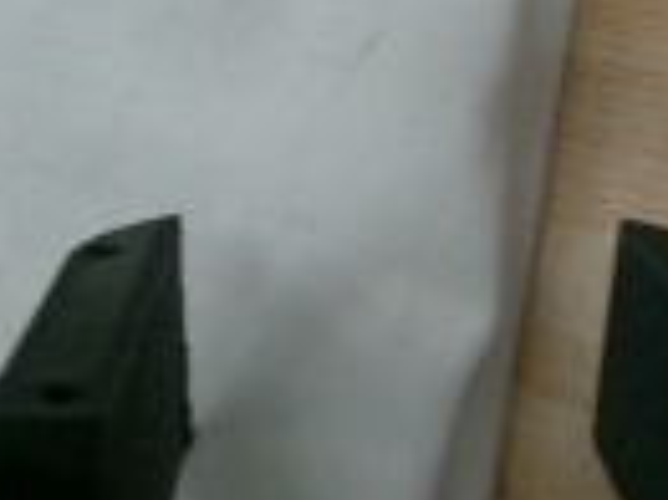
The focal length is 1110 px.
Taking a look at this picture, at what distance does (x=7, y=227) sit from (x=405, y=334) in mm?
57

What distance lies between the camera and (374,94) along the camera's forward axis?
133mm

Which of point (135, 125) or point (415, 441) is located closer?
point (415, 441)

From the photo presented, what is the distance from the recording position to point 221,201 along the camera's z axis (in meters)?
0.130

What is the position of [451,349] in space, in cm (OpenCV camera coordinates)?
(1.2, 1.0, 11.6)

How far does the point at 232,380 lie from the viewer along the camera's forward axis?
0.361 feet

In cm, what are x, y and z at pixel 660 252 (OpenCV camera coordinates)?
(2.5, 0.0, 8.7)

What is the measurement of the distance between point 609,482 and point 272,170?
0.052m

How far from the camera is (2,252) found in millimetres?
142

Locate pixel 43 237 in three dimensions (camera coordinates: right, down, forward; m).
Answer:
(-0.037, -0.002, 0.139)

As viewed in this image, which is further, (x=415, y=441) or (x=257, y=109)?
(x=257, y=109)

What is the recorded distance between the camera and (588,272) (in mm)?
119

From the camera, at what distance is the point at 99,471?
6.9 centimetres

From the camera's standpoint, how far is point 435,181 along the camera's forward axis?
0.125 meters

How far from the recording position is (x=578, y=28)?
0.134m

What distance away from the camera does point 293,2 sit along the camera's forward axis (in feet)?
0.469

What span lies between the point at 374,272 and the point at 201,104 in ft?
0.117

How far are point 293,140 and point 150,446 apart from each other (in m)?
0.057

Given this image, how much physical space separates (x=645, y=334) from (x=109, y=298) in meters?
0.041

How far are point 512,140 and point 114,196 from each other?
0.159ft
